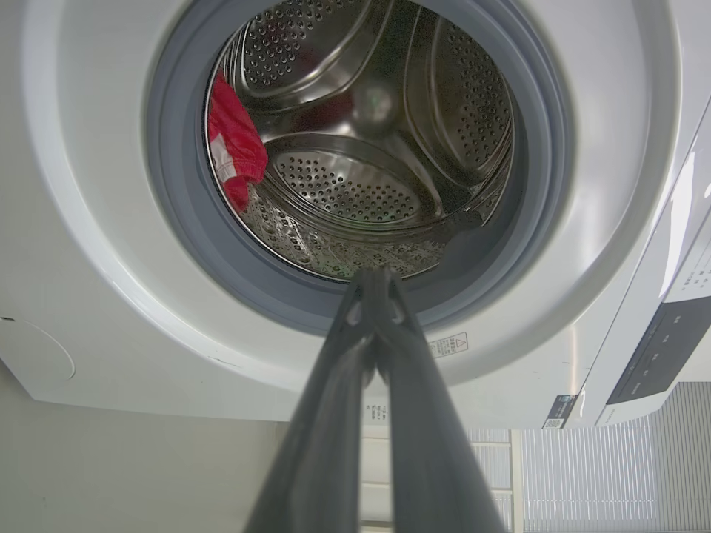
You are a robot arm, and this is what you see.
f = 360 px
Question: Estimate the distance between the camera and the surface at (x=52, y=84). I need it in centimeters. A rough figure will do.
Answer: 28 cm

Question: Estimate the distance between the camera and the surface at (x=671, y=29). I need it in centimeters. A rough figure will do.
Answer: 21 cm

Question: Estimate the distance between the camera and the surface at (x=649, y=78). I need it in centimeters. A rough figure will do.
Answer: 23 cm

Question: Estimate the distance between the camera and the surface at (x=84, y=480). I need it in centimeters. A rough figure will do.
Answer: 63 cm

